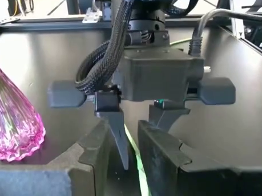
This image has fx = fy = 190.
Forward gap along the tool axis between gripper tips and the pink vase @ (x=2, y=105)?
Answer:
92 millimetres.
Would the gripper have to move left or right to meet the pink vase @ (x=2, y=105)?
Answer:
Left.
